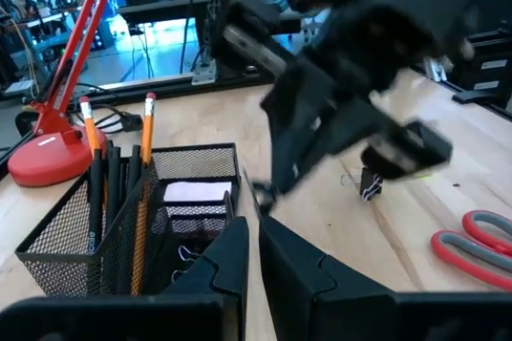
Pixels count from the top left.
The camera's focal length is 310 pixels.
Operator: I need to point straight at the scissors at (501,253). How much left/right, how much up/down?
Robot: right 7.8 inches, down 3.1 inches
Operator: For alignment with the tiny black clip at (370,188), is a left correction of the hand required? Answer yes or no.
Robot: no
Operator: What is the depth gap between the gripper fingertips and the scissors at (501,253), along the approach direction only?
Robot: 3.9 inches
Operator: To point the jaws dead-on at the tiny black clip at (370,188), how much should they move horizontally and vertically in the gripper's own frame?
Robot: right 5.4 inches, down 2.5 inches
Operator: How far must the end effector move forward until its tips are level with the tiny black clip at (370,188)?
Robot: 7.3 inches
